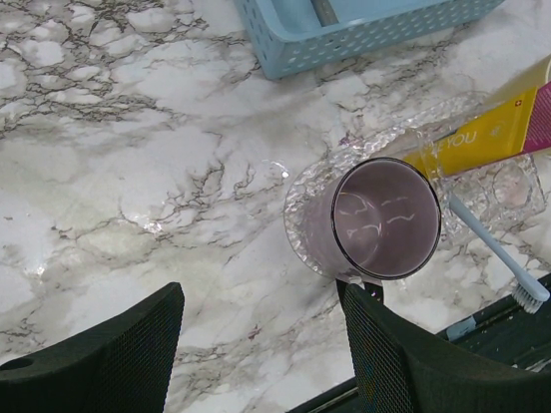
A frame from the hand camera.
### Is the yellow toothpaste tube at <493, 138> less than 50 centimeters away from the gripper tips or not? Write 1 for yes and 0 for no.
1

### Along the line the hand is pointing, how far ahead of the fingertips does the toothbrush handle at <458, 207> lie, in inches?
approximately 5.7 inches

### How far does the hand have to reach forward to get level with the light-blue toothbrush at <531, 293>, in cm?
approximately 4.9 centimeters

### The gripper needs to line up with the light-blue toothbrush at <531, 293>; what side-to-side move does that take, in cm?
right by 16.2 centimeters

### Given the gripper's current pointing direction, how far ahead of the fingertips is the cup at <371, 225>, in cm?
approximately 16.4 centimeters

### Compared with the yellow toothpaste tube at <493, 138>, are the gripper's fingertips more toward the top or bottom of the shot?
bottom

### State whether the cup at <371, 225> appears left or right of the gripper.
right

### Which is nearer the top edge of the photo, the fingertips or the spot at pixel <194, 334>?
the fingertips

